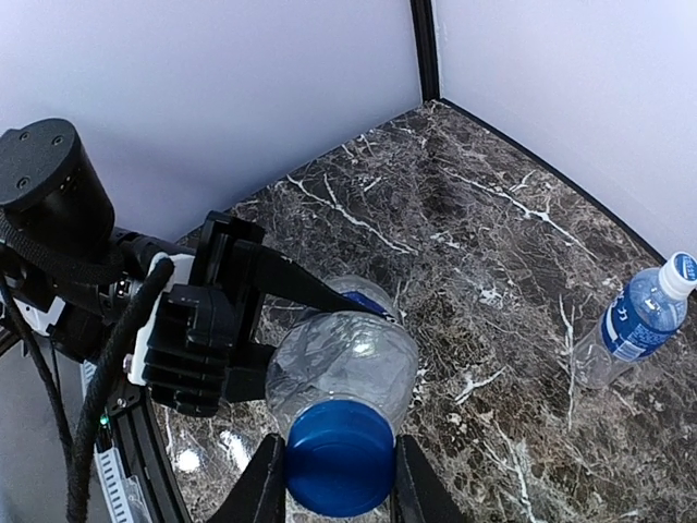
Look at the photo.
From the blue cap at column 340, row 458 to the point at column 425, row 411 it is 329 mm.
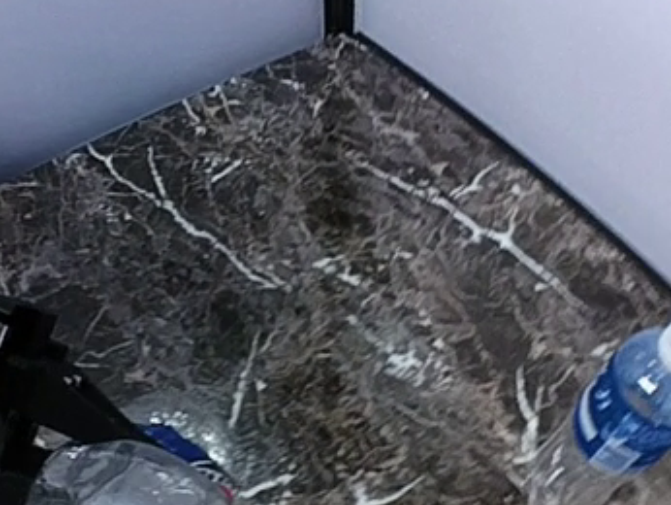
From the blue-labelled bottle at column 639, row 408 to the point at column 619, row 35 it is 346 mm.
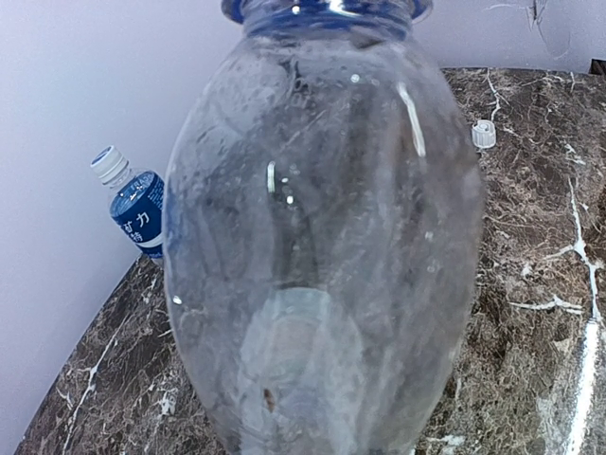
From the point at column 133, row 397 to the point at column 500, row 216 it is 455 mm.
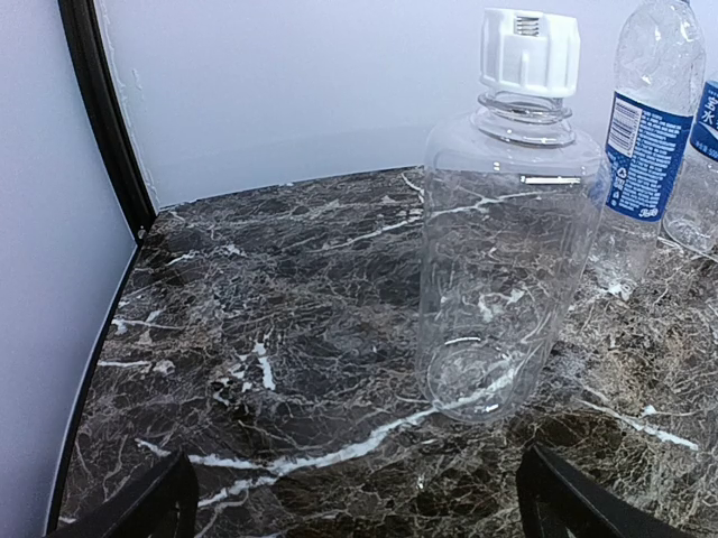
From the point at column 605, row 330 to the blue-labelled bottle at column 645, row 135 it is 131 mm.
